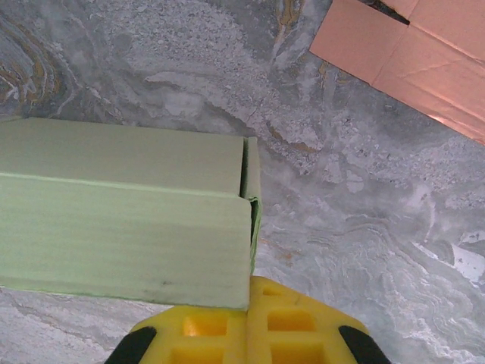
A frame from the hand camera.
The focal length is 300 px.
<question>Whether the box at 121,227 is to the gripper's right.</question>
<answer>Nope.</answer>
